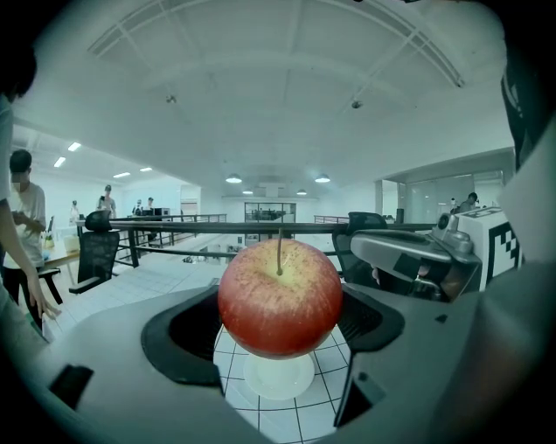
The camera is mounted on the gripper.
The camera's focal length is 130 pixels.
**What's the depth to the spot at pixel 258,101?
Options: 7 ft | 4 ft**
7 ft

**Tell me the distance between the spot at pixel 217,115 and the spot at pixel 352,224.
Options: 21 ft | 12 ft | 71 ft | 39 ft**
12 ft

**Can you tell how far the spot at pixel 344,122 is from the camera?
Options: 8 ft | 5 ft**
8 ft

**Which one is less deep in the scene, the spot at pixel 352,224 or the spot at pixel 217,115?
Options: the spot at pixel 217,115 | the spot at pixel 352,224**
the spot at pixel 352,224

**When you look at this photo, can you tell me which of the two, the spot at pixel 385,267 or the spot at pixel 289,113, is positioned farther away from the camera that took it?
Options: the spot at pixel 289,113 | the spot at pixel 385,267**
the spot at pixel 289,113

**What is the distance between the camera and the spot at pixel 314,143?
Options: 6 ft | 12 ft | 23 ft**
12 ft

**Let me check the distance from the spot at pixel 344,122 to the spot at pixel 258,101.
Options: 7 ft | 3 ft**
7 ft

